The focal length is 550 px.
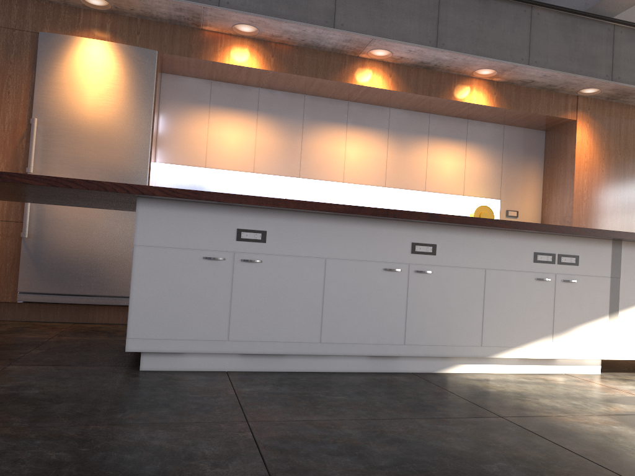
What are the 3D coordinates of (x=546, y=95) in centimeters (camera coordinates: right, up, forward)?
(226, 171, 606)

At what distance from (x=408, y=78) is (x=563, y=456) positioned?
4.44 metres

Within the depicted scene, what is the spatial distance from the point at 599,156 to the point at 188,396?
5527 millimetres

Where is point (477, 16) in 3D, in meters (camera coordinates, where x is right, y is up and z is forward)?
(1.31, 2.25, 5.28)

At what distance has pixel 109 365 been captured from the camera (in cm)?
299

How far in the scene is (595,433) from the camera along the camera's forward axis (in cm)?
222

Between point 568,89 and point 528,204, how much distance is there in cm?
137

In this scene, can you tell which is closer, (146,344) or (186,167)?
(146,344)

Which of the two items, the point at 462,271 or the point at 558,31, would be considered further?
the point at 558,31

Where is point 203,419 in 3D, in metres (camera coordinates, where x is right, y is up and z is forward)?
(-0.52, -0.64, 2.07)

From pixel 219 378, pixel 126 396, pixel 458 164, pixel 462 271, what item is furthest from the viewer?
pixel 458 164

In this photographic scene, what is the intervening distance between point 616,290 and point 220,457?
9.92ft

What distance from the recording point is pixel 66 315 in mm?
4721

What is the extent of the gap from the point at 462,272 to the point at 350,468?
76.2 inches

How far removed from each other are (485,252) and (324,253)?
1043 millimetres

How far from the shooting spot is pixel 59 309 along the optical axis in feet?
15.4

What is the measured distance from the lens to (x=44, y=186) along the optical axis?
2639 mm

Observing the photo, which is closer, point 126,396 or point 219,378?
point 126,396

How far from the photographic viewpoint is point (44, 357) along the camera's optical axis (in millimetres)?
3086

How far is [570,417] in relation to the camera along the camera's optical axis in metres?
2.46

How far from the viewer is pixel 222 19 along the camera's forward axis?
4794mm

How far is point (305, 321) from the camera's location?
310 cm

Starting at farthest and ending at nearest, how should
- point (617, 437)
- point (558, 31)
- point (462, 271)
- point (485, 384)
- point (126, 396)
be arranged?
point (558, 31), point (462, 271), point (485, 384), point (126, 396), point (617, 437)
